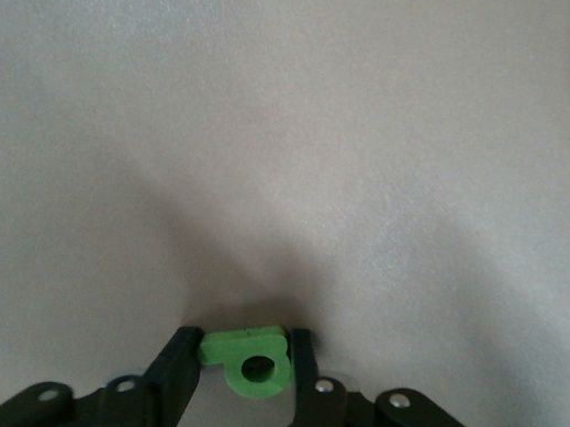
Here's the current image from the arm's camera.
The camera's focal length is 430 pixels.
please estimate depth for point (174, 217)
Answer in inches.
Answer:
5.7
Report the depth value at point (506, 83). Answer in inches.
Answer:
5.7
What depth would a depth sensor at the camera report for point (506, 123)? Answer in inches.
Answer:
5.8
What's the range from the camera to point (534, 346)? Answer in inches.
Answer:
6.5
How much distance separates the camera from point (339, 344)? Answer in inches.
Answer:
6.2
